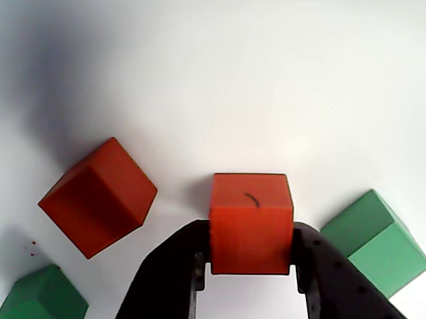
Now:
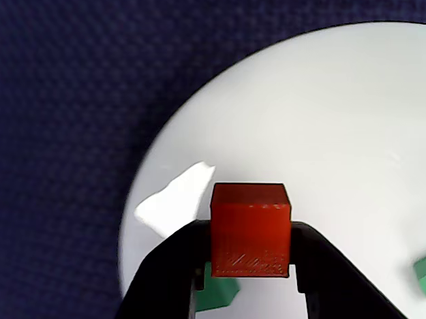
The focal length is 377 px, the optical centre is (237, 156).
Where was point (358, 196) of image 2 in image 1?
[247, 141]
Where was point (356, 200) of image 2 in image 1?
[245, 147]
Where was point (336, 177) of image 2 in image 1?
[200, 116]
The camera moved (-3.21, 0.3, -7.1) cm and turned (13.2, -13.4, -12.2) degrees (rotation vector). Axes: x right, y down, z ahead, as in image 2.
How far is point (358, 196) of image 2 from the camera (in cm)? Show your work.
Match in image 1: (247, 141)
Lens distortion: too large to triangulate
Depth ≈ 16.6 cm
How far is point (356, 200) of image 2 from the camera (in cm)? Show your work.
Match in image 1: (245, 147)
Lens distortion: too large to triangulate
Depth ≈ 16.7 cm
